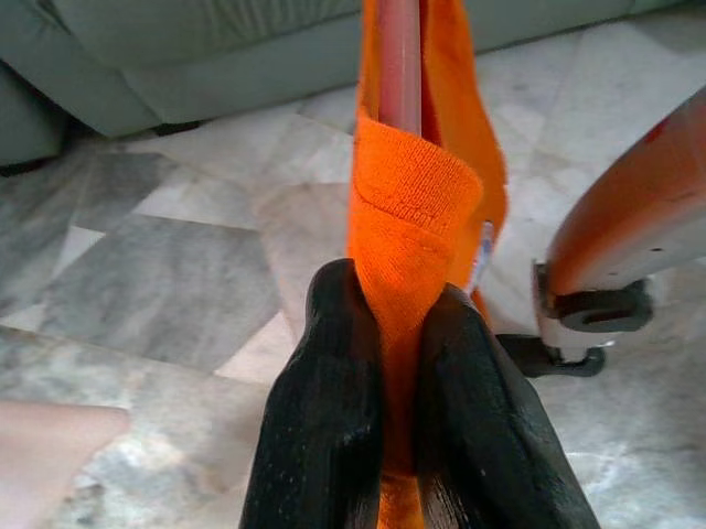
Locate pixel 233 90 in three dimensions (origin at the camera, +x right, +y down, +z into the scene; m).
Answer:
(-0.266, -0.374, 0.967)

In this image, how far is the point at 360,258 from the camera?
0.073 m

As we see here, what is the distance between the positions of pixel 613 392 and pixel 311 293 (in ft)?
2.442

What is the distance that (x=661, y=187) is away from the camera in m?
0.283

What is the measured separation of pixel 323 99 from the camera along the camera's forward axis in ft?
3.502

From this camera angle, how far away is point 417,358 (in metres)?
0.071

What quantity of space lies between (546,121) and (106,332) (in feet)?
3.297

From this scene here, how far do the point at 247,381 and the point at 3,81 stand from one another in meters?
0.775

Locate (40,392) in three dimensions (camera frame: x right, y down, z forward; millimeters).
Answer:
(-600, 251, 840)

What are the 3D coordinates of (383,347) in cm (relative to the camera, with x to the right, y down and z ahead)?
(0.4, 1.4, 7.0)

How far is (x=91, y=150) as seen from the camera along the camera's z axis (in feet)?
3.631

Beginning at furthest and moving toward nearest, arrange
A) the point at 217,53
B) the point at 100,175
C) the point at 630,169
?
the point at 100,175, the point at 217,53, the point at 630,169

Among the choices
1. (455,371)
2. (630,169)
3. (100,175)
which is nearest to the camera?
(455,371)

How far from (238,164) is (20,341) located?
0.576 metres

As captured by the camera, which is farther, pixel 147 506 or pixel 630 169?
pixel 147 506

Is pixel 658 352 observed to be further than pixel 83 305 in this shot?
No

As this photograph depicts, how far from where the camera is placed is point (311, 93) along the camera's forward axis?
1028mm

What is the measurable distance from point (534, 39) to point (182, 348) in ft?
3.437

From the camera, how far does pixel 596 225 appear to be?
34.5cm

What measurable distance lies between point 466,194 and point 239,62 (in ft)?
3.119

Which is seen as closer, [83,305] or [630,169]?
[630,169]

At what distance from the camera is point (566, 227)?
39.0cm

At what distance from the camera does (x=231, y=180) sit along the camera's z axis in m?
0.995
